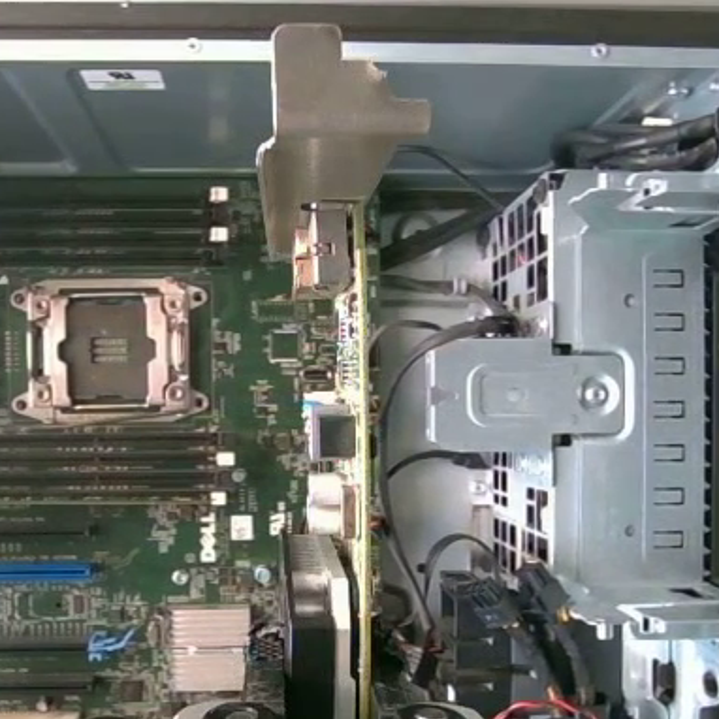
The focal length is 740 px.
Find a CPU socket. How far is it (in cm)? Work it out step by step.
Position in the image: (110, 339)
Edge pixels: (30, 351), (191, 348)
Size in the image = √((191 - 30)² + (351 - 348)²) = 161 px
Physical size ≈ 8.5 cm
Distance from the camera = focal length × physical size / size in the image = 740 × 8.5 / 161 = 39.1 cm
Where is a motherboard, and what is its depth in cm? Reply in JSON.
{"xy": [79, 367], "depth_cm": 38.9}
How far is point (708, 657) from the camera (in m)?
0.29
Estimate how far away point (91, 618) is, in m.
0.40
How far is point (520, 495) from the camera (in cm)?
36.4
